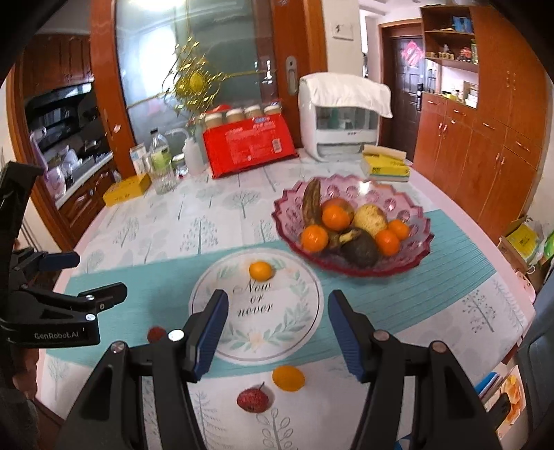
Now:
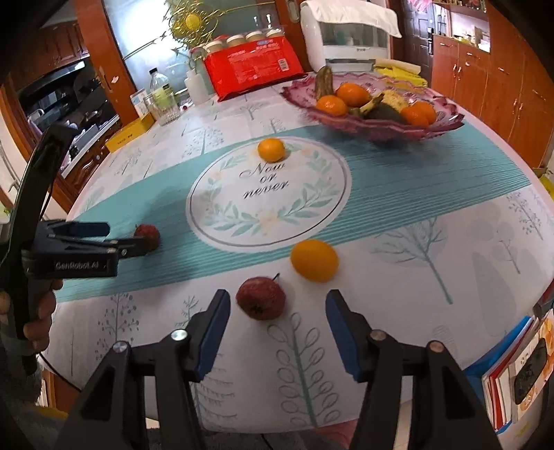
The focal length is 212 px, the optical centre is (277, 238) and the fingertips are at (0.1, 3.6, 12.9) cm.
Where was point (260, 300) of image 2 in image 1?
[253, 405]
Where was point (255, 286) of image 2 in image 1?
[249, 397]
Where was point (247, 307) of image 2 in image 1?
[244, 407]
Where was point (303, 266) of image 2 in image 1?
[280, 381]
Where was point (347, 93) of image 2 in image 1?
[331, 220]
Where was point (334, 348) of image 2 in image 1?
[299, 431]
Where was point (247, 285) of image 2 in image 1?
[243, 395]
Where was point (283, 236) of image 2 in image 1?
[267, 355]
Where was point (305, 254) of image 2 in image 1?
[282, 374]
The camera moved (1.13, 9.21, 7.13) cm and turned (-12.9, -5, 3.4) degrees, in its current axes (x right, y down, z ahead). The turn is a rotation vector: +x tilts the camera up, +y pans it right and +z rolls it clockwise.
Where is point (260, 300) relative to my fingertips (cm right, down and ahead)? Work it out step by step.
Match in image 1: (253, 405)
Lens distortion: too large to triangulate
Depth: about 13.4 cm
Right of the camera: about -1.1 cm
Down from the camera: about 4.1 cm
From the fingertips = (right, down, depth) - fingertips = (-1.1, 4.1, 13.4) - (0.1, 3.6, 12.9) = (-1.2, 0.5, 0.5) cm
Between the fingers? yes
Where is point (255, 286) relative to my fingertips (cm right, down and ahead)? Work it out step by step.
Match in image 1: (249, 397)
Lens distortion: too large to triangulate
Depth: about 13.7 cm
Right of the camera = (x - centre x) * depth / focal length = (255 - 277) * 13.7 / 212 = -1.4 cm
Down from the camera = (y - centre y) * depth / focal length = (286 - 238) * 13.7 / 212 = 3.1 cm
From the fingertips = (right, down, depth) - fingertips = (-1.4, 3.1, 13.7) - (0.1, 3.6, 12.9) = (-1.5, -0.5, 0.8) cm
Between the fingers? maybe
